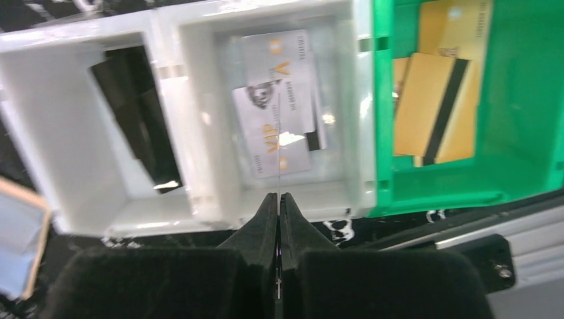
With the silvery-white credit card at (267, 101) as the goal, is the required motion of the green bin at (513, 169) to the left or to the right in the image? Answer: Left.
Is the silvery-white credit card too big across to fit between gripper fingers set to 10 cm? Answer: No.
